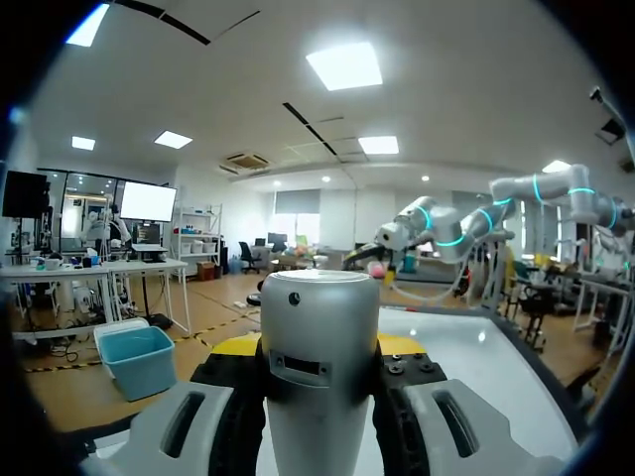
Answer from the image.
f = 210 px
- Find which of the spot at column 296, row 336 and the spot at column 346, row 208 lies farther from the camera. Answer in a sentence.
- The spot at column 346, row 208 is deeper.
- Tell me: the spot at column 306, row 134 or the spot at column 239, row 216, which is nearer the camera? Answer in a sentence.
- The spot at column 306, row 134 is the nearer one.
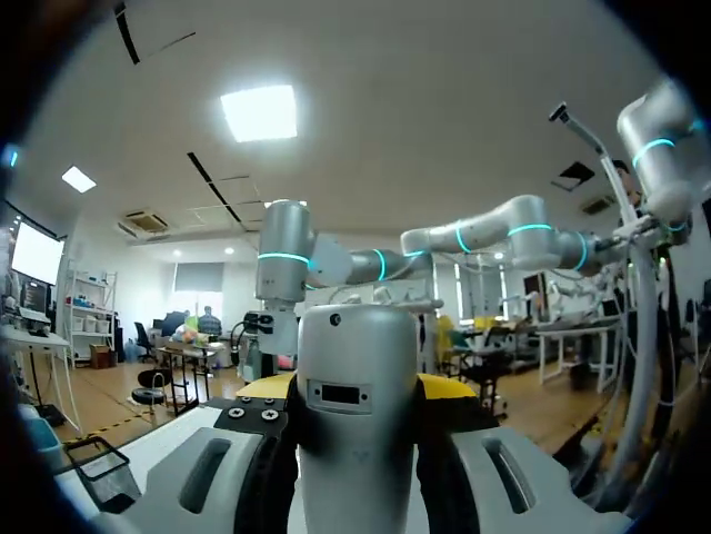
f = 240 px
- Find which of the spot at column 284, row 290 and the spot at column 204, row 267 lies farther from the camera. Answer in a sentence.
- The spot at column 204, row 267 is deeper.
- Tell me: the spot at column 542, row 368 or the spot at column 330, row 96, which is nearer the camera? Answer in a sentence.
- The spot at column 330, row 96 is the nearer one.
